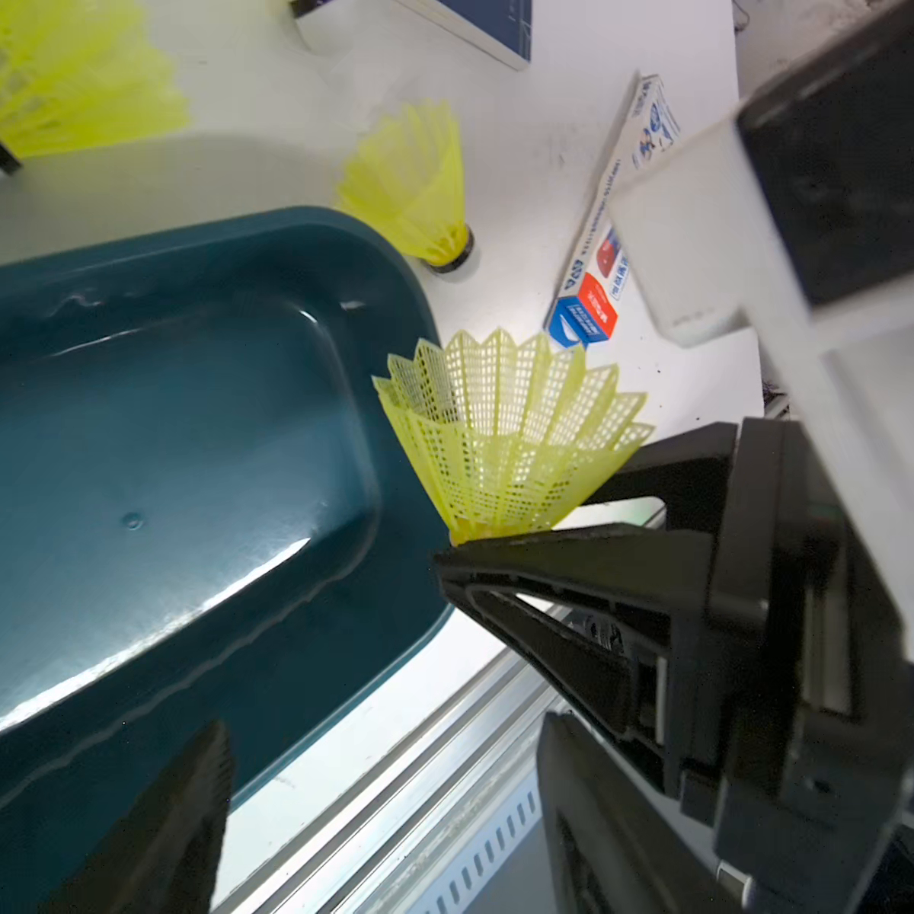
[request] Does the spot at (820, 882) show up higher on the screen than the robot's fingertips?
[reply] no
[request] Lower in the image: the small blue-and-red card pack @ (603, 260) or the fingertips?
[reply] the fingertips
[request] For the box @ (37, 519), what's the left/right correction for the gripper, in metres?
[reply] 0.129 left
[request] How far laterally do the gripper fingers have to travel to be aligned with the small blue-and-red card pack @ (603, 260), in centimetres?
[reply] 14.0 right
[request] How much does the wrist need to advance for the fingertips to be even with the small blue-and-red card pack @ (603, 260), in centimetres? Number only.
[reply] 29.6
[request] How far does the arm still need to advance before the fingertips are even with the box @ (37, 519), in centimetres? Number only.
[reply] 9.2
